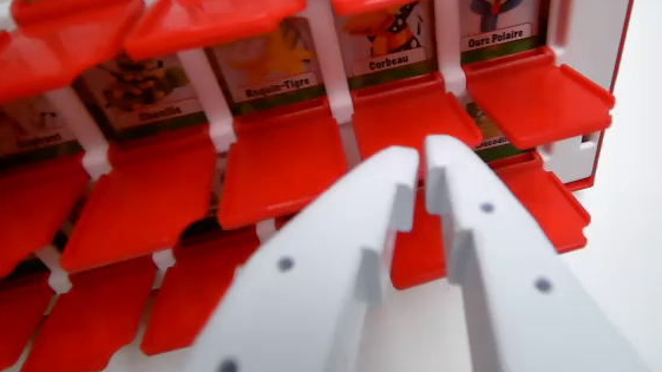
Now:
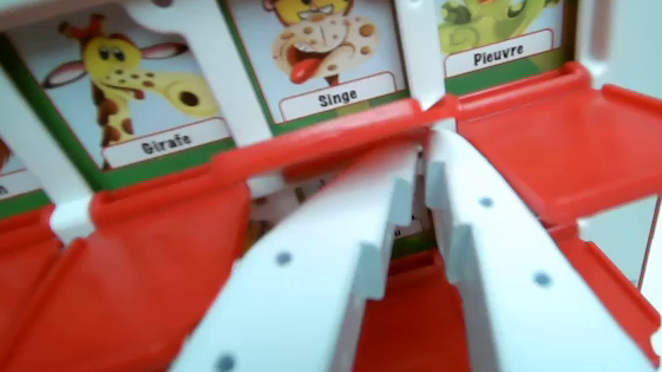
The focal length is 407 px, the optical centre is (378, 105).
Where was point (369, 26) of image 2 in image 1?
out of view
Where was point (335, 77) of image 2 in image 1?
out of view
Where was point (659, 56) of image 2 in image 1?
out of view
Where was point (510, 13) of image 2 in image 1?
out of view
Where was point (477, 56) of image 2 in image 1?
out of view
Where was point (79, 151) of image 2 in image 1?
out of view
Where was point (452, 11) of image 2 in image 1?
out of view
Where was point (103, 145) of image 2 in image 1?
out of view
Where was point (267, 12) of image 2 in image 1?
out of view
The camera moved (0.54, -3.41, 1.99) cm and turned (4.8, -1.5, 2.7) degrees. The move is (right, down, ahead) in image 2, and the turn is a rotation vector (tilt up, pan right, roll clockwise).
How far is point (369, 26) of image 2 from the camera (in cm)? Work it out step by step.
Match in image 1: out of view, so can't triangulate
Estimated depth ≈ 6.9 cm
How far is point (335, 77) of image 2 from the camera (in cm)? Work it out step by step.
Match in image 1: out of view, so can't triangulate
Estimated depth ≈ 7.2 cm
